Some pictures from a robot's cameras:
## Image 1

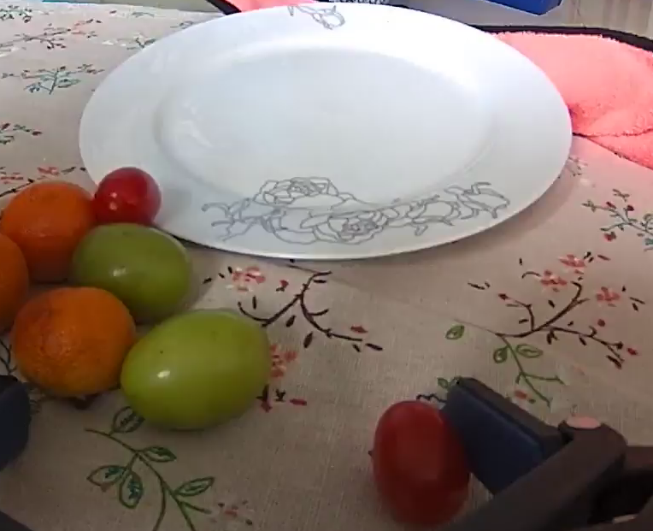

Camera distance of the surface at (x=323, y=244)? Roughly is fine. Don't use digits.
Twenty centimetres
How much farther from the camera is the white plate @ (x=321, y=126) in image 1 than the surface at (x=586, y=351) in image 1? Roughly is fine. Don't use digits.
Eight centimetres
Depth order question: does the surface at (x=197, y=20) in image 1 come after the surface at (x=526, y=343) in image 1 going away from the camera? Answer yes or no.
Yes
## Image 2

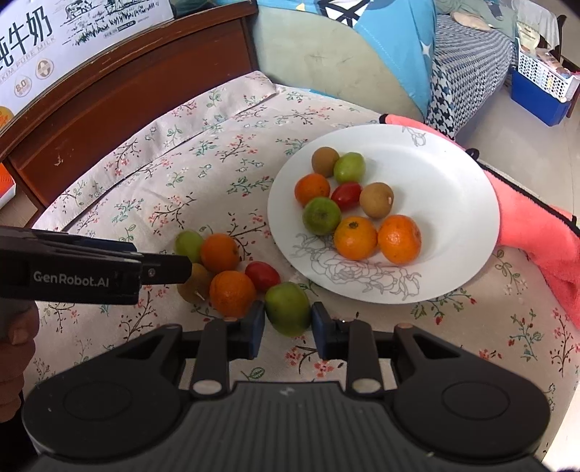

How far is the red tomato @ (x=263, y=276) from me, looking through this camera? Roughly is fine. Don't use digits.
Nineteen centimetres
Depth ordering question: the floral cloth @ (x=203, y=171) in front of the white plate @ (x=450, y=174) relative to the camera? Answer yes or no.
No
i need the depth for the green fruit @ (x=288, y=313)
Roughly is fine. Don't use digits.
Thirteen centimetres
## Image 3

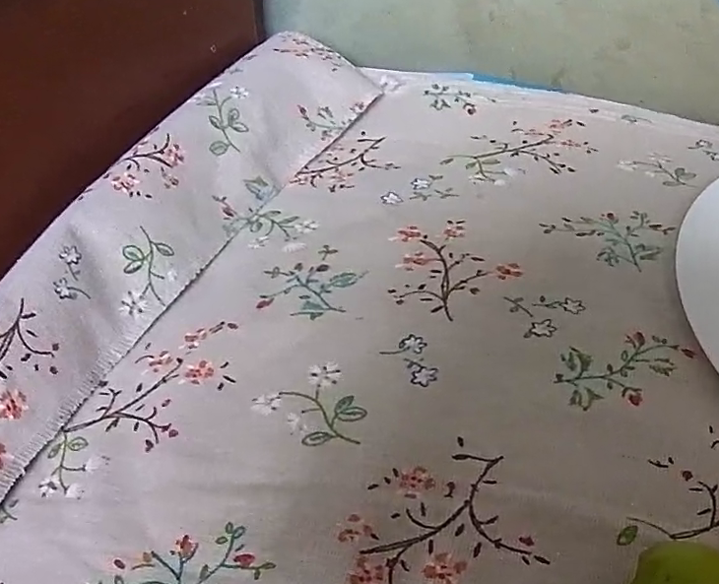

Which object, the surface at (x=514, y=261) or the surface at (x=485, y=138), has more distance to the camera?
The surface at (x=485, y=138)
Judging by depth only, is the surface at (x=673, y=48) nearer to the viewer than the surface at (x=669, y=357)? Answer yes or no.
No
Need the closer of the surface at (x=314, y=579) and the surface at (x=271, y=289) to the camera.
The surface at (x=314, y=579)
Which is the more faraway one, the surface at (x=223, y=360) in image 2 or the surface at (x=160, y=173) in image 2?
The surface at (x=160, y=173) in image 2
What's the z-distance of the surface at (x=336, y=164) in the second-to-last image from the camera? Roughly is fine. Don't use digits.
Twenty-three centimetres
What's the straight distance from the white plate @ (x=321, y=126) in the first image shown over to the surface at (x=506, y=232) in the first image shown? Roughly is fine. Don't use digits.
Nine centimetres
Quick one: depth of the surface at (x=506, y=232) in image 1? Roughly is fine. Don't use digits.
Twenty-three centimetres
